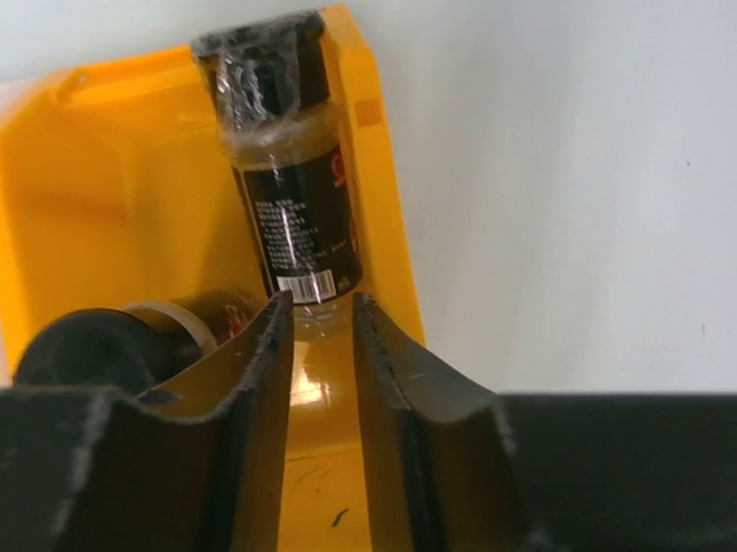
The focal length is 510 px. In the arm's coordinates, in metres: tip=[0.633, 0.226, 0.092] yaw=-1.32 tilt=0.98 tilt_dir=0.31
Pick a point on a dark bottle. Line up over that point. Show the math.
Dark bottle: pixel (263, 69)
Spot straight below the gripper: (325, 299)
Offset right in the image ≈ -0.014 m
Offset up in the image ≈ 0.065 m
Image right, in the arm's axes = (cos(yaw), sin(yaw)) = (cos(-1.32), sin(-1.32)) = (0.248, -0.969)
Image up, in the arm's axes = (-sin(yaw), cos(yaw)) = (0.969, 0.248)
Move = offset right × image right + offset up × image up = -0.014 × (0.248, -0.969) + 0.065 × (0.969, 0.248) = (0.060, 0.030) m
Target = tip + move = (0.633, 0.226) + (0.060, 0.030) = (0.693, 0.256) m
Length of the move = √(0.060² + 0.030²) = 0.067 m
Already lined up (within 0.02 m)? 0.067 ≥ 0.02, so no
